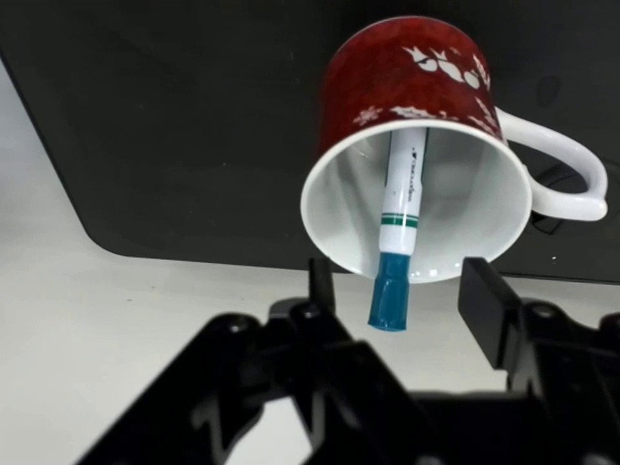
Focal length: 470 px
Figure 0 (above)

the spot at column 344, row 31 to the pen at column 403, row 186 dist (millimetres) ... 88
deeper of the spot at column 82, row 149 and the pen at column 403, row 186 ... spot at column 82, row 149
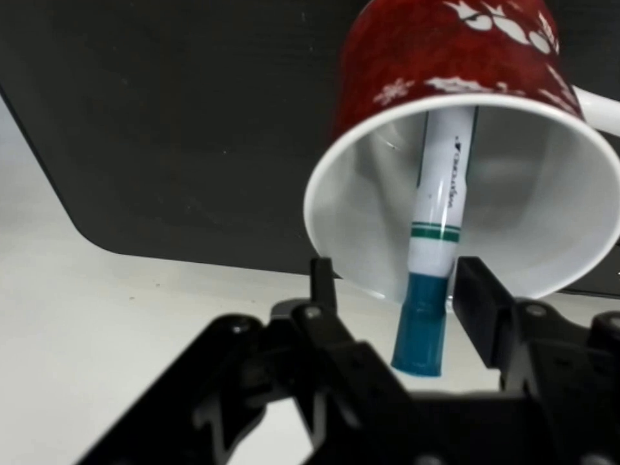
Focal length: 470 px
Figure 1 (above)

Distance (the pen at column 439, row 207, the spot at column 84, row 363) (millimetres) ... 371
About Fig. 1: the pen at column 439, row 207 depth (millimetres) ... 153
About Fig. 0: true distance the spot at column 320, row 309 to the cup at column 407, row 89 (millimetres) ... 106
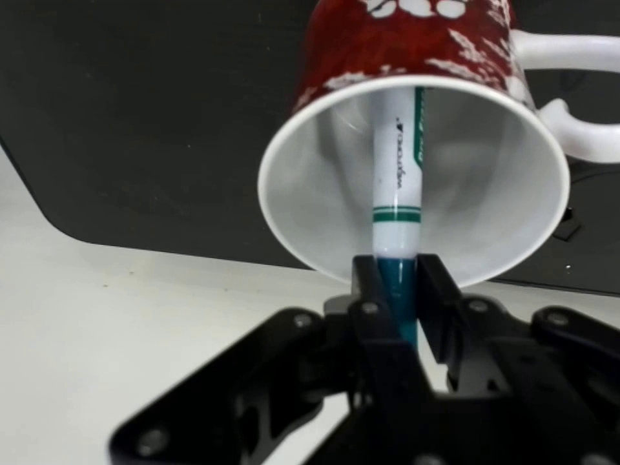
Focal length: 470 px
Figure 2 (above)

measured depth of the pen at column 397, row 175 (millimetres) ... 162
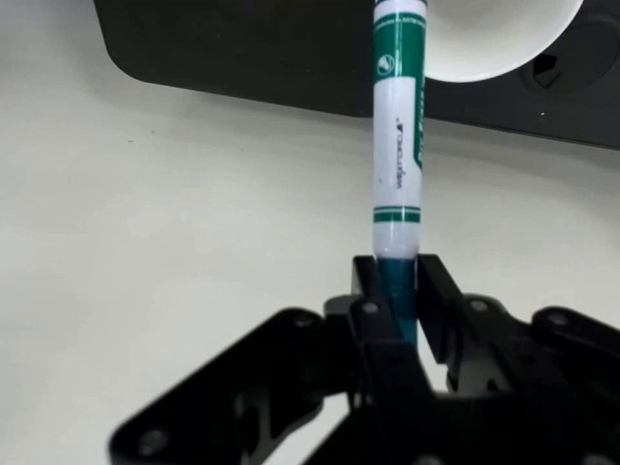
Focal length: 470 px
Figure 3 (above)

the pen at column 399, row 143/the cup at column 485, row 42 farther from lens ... cup
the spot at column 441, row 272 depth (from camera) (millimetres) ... 151
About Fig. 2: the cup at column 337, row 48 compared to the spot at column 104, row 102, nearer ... cup at column 337, row 48
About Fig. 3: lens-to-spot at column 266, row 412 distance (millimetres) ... 105
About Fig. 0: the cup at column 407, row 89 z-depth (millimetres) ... 189
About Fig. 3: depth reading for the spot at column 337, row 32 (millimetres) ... 335
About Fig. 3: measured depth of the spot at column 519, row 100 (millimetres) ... 365
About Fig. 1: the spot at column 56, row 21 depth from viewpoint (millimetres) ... 212
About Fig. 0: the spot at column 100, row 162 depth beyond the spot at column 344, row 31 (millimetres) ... 71
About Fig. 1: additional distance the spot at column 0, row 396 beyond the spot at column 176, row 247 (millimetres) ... 87
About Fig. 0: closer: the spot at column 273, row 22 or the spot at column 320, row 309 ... spot at column 320, row 309
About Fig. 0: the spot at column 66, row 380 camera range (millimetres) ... 437
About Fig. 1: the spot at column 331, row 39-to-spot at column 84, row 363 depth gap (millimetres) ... 211
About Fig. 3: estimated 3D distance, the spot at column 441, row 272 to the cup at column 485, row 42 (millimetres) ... 157
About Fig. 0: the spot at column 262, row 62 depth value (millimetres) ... 250
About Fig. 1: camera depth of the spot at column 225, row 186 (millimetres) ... 270
